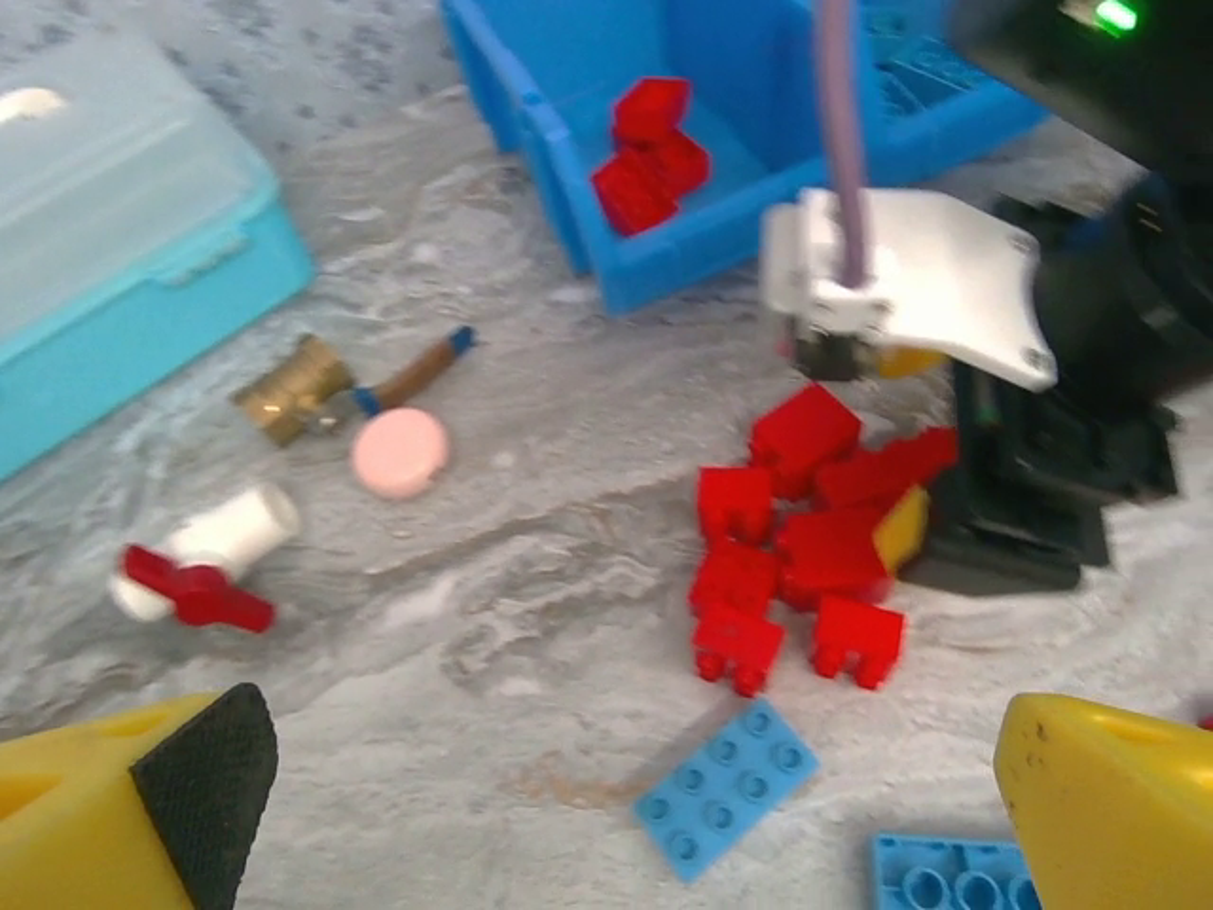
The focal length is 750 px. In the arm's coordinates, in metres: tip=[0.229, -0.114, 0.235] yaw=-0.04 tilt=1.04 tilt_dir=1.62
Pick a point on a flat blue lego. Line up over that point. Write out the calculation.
Flat blue lego: at (724, 785)
Spot straight below the gripper: (717, 876)
Gap right in the picture ≈ 0.005 m
Gap up in the picture ≈ 0.028 m
Picture right, in the arm's axes = (cos(yaw), sin(yaw)) = (cos(-0.04), sin(-0.04)) = (0.999, -0.040)
Picture up, in the arm's axes = (-sin(yaw), cos(yaw)) = (0.040, 0.999)
Move = gap right × picture right + gap up × picture up = 0.005 × (0.999, -0.040) + 0.028 × (0.040, 0.999) = (0.006, 0.028) m
Target = tip + move = (0.229, -0.114) + (0.006, 0.028) = (0.235, -0.086) m
Distance to move = √(0.006² + 0.028²) = 0.029 m
Lined up already (within 0.02 m)? 0.029 ≥ 0.02, so no
